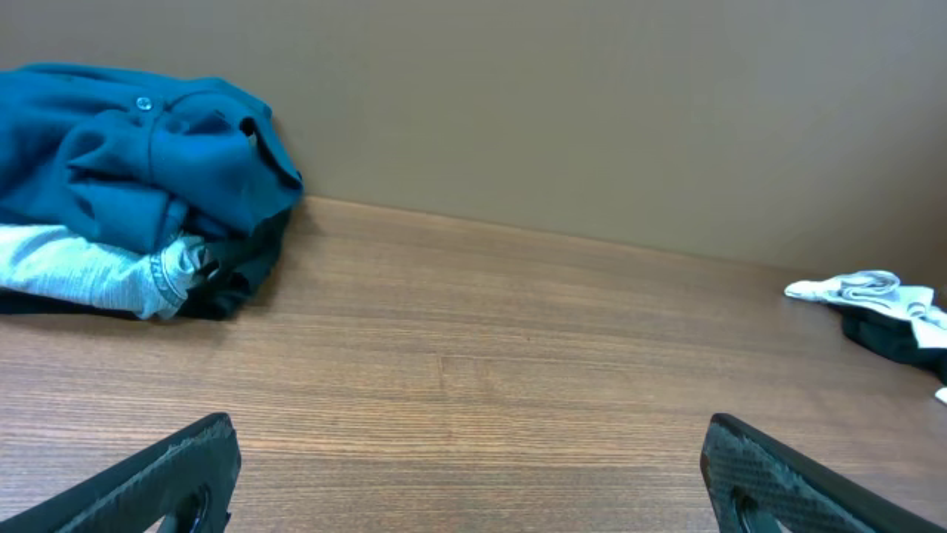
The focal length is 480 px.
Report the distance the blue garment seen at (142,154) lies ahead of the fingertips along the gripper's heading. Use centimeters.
Looks like 25.6 cm.
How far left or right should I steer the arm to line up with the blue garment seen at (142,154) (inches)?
It comes to 9.0 in to the left.
